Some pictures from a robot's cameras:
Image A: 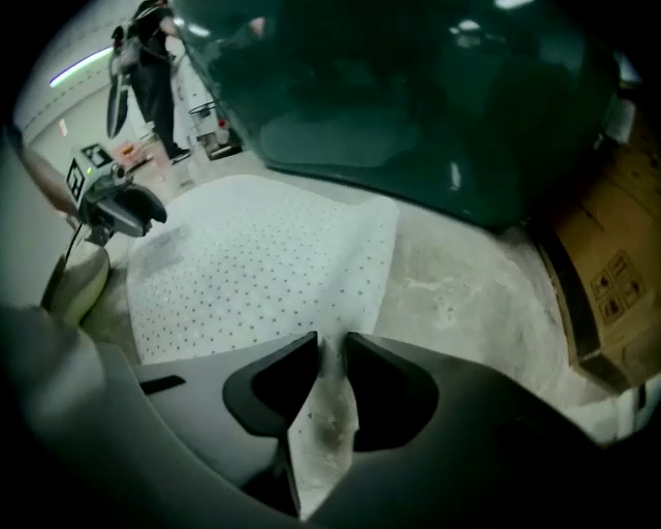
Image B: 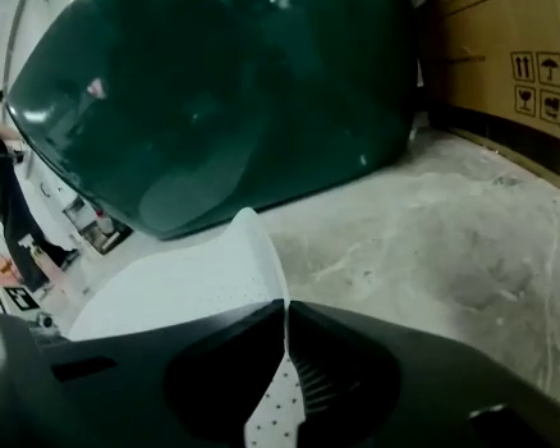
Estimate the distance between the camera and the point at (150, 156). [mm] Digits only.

318

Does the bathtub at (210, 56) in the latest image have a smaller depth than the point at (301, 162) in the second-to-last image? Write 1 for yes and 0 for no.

1

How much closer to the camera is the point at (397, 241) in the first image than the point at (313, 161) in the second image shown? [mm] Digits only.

107

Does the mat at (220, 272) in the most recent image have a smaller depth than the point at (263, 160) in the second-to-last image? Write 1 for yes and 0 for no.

1

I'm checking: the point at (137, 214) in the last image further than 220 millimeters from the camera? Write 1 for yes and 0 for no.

1

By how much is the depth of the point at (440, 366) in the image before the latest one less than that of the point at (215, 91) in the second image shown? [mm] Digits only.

198

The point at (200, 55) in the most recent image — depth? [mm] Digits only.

212

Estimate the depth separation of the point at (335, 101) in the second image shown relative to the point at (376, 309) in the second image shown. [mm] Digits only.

101

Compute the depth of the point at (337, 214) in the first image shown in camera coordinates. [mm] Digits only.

254

